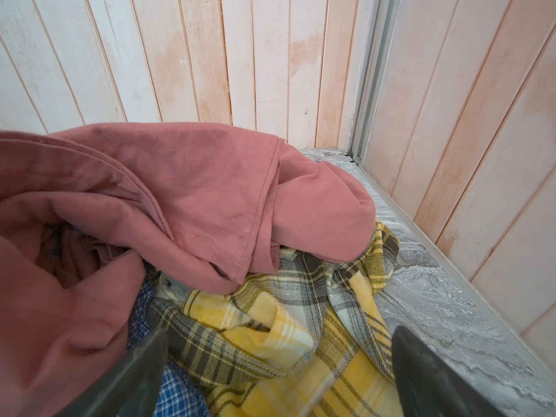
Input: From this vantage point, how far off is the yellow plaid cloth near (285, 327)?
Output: The yellow plaid cloth near (285, 327) sits about 16.2 centimetres away.
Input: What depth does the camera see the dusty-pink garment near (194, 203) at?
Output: Its depth is about 17.5 centimetres.
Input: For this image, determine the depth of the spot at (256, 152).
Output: The depth is 16.1 centimetres.
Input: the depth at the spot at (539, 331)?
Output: The camera is 24.0 centimetres from the spot at (539, 331).
